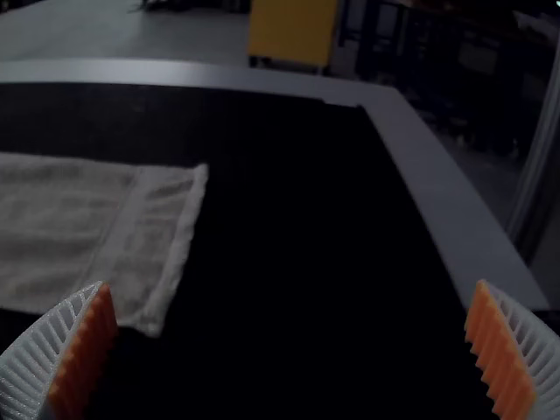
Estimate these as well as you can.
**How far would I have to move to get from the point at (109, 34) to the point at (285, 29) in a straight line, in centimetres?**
200

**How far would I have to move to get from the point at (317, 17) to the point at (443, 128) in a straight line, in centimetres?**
150

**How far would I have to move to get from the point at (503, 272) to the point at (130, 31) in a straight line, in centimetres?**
521

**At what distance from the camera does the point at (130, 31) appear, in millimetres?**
4774

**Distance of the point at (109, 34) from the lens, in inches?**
180

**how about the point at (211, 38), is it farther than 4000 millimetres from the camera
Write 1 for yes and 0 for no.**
1

